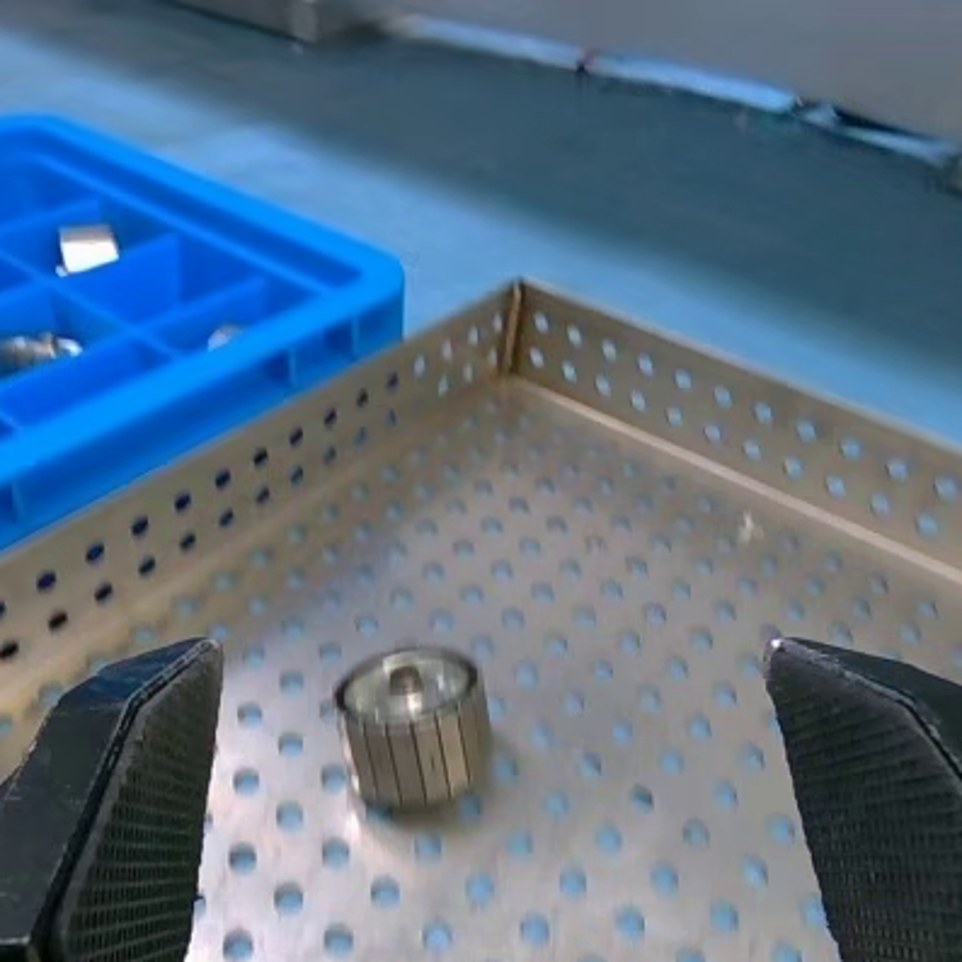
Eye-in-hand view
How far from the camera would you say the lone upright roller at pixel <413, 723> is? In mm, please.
~214 millimetres

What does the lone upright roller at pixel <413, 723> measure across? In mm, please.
~32 millimetres

